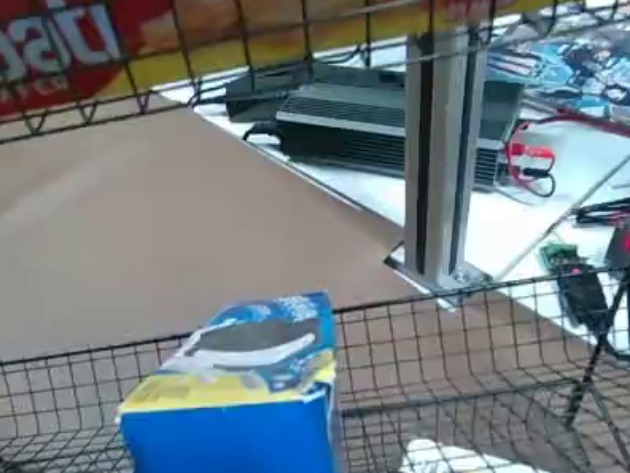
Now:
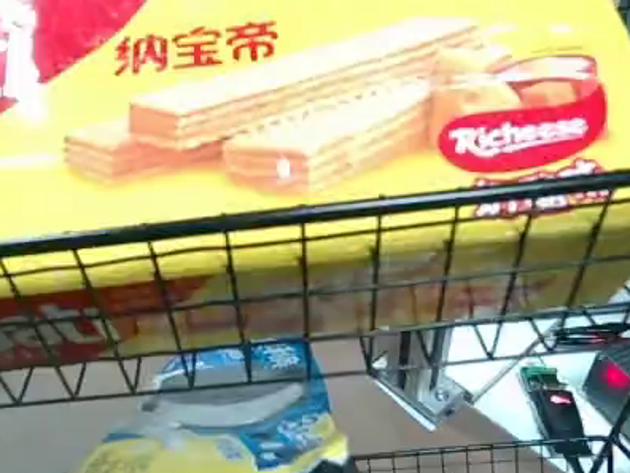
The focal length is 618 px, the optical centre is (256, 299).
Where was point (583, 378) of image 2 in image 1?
[603, 250]
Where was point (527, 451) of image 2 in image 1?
[549, 324]
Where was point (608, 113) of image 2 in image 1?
out of view
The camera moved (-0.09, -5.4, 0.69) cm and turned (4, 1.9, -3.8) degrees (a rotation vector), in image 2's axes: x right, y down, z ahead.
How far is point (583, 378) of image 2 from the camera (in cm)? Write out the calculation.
In image 1: (603, 250)
Lens distortion: small
With the camera's turn undone = (603, 250) rotated by (-4, -1.9, 3.8) degrees = (577, 316)
Parallax in y = 316 − 378 = -62 px
Pixels from centre = 316 − 299 = 17 px
Depth = (focal length × move down − pixels from centre × move ahead) / parallax = (618 × (-5.4) − 17 × 0.69) / (-62) = (-3337.2 − 11.73) / (-62) = -3348.93 / (-62) = 54.0 cm
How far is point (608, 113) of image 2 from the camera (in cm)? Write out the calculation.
In image 1: out of view, so can't triangulate
Depth ≈ 11.4 cm
